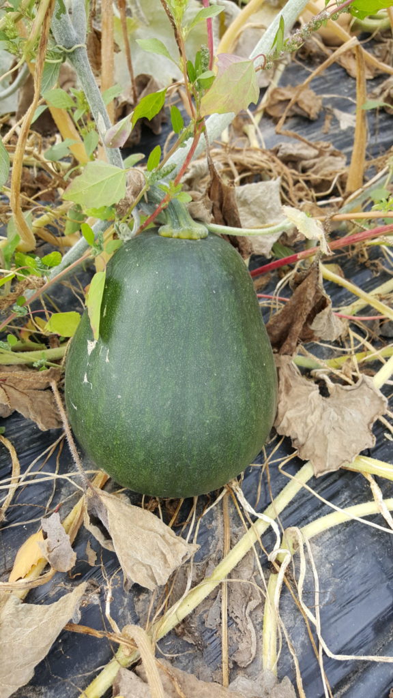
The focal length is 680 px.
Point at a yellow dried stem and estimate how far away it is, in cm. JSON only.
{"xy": [359, 128], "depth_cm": 77.8}
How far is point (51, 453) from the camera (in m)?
0.634
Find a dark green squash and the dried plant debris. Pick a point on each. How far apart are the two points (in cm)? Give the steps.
Dark green squash: pixel (174, 368), depth: about 53.1 cm
Dried plant debris: pixel (327, 416), depth: about 63.2 cm
Offset across the image: about 14.7 cm
Depth offset = 63.2 - 53.1 = 10.1 cm
Distance = sqrt(offset across the image^2 + depth offset^2) = sqrt(14.7^2 + 10.1^2) = 17.8 cm
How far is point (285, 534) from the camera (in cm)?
59.1
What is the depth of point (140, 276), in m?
0.543
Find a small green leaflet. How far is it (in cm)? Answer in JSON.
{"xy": [95, 300], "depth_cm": 49.8}
